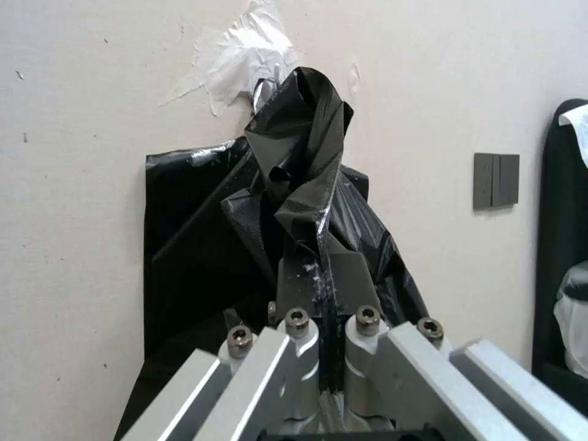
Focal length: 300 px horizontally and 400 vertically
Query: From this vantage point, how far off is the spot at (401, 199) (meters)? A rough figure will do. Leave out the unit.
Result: 0.50
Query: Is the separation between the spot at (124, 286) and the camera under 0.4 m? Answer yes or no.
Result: Yes.
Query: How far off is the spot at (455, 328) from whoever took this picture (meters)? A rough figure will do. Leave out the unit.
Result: 0.60
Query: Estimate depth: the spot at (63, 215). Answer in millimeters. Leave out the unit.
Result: 288
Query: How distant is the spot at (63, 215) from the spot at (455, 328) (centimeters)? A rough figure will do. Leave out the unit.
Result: 65
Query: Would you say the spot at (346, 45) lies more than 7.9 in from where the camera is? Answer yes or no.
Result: Yes.
